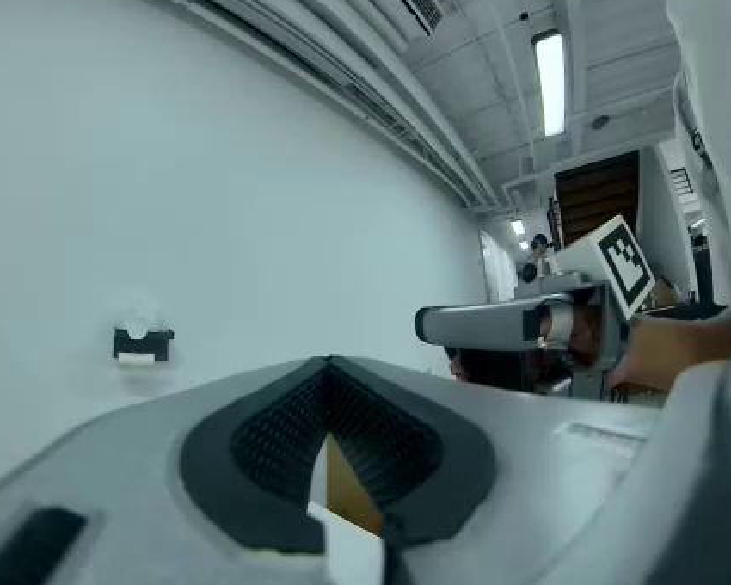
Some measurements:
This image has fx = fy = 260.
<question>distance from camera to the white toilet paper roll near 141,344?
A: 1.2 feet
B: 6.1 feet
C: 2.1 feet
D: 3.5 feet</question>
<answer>C</answer>
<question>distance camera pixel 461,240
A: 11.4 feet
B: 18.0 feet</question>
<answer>A</answer>
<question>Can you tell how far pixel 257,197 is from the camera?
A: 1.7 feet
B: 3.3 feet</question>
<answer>B</answer>
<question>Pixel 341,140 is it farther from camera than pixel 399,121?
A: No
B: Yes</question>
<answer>A</answer>
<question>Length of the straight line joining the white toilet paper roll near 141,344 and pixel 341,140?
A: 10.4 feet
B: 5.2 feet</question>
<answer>B</answer>
